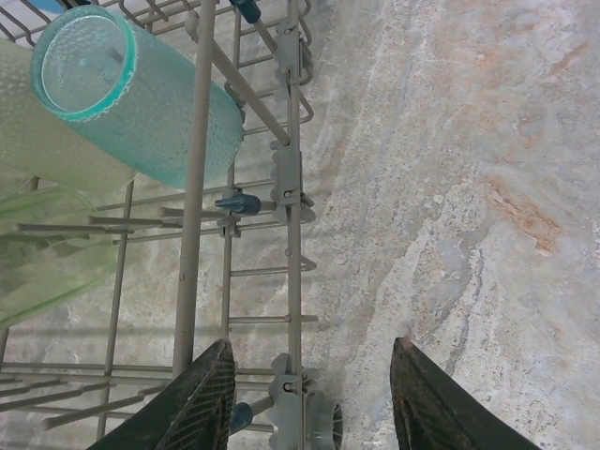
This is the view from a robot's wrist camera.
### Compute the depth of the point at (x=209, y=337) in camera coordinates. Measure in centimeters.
26.2 cm

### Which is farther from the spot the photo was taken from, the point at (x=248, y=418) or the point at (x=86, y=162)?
the point at (x=86, y=162)

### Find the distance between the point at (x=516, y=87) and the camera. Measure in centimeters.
23.8 cm

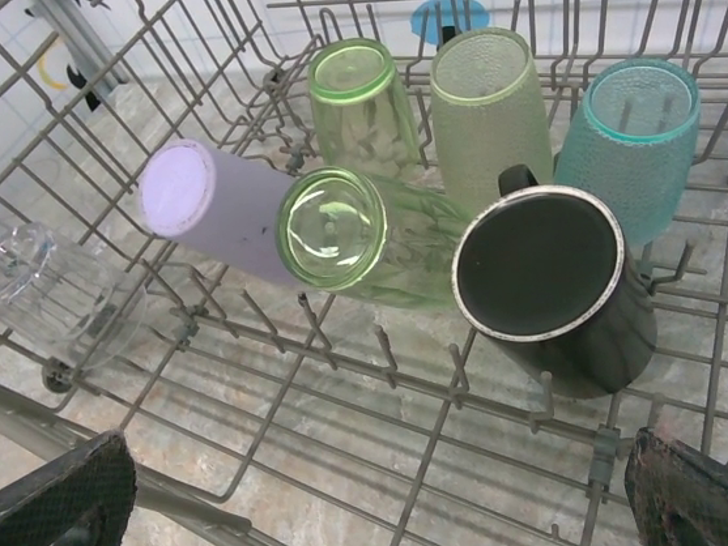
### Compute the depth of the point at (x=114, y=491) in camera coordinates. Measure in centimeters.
8.9 cm

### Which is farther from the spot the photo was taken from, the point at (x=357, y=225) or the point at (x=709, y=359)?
the point at (x=709, y=359)

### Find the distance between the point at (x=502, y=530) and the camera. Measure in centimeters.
28.8 cm

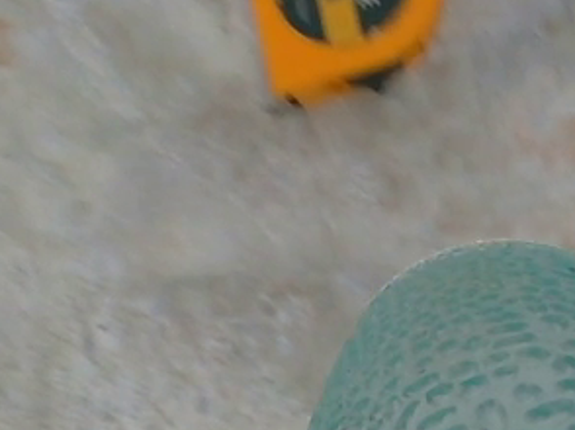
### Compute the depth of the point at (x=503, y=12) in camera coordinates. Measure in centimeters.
24.4 cm

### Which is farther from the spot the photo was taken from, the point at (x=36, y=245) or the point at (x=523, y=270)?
the point at (x=36, y=245)

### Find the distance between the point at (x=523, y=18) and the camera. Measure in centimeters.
24.2 cm

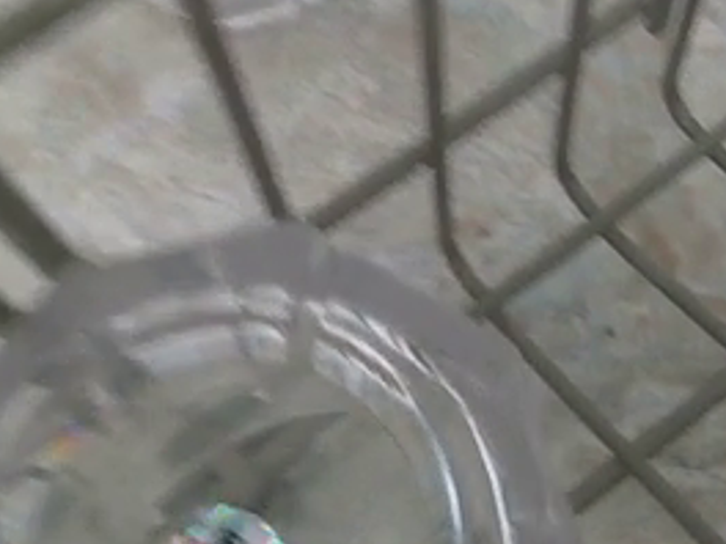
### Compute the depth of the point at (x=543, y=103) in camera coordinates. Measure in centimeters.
27.2 cm

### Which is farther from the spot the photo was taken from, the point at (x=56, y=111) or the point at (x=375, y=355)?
the point at (x=56, y=111)

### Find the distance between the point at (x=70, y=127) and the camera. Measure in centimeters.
28.1 cm

